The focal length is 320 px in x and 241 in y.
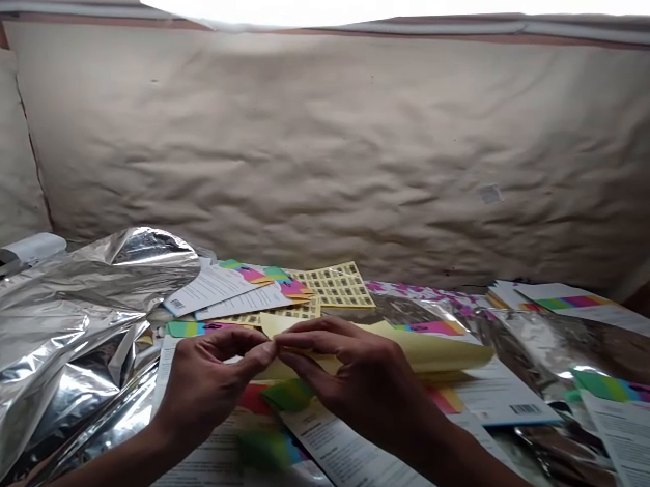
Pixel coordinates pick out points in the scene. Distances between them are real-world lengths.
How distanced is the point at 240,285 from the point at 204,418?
343 mm

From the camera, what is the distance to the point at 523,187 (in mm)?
633

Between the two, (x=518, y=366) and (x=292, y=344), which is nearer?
(x=292, y=344)

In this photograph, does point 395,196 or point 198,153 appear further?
point 395,196

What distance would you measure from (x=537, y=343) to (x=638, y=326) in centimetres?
16.5

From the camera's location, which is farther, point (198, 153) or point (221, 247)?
point (221, 247)

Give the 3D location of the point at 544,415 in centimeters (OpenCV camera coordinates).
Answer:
(24.3, 26.3, 45.5)

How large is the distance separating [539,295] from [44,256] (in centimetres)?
93.8

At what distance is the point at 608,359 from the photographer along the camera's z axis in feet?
1.849

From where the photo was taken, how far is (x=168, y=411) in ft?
0.750

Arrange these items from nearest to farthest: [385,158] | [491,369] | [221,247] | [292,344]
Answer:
1. [292,344]
2. [491,369]
3. [385,158]
4. [221,247]

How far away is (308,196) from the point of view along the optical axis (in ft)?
2.036

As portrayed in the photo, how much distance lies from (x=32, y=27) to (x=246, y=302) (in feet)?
2.231

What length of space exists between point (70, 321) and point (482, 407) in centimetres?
56.3

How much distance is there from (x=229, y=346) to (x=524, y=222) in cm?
60.1

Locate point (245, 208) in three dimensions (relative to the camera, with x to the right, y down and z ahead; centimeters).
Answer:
(-15.9, -9.3, 62.6)

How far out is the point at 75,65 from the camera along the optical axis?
1.463 ft

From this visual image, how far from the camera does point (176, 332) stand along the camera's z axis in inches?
17.47

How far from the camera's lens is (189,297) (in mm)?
507

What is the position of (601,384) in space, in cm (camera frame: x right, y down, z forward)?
(32.7, 22.9, 50.1)

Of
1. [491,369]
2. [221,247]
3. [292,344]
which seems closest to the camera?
[292,344]

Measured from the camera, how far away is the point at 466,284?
2.527 feet

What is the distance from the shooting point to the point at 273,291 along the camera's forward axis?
0.577 metres
